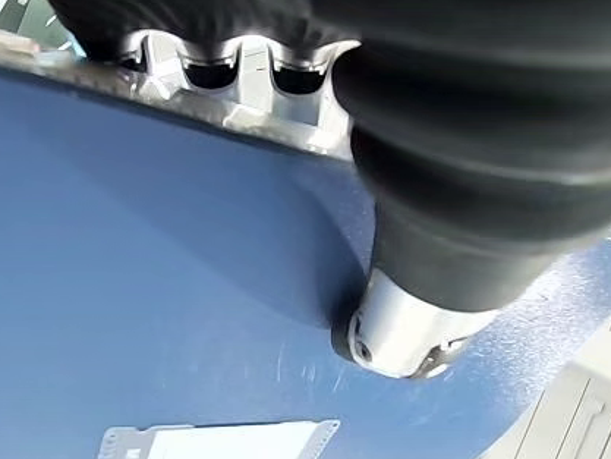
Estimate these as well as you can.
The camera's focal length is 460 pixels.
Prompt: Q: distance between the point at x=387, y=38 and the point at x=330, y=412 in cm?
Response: 11.1 cm

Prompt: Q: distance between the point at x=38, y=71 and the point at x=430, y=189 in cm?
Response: 6.0 cm

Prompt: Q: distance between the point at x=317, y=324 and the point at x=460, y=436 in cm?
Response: 9.6 cm

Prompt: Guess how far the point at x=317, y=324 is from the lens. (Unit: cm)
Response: 11.4 cm

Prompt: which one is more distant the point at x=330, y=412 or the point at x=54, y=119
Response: the point at x=330, y=412

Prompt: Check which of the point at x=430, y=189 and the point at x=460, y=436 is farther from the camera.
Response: the point at x=460, y=436

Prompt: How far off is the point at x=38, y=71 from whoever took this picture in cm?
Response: 6.9 cm

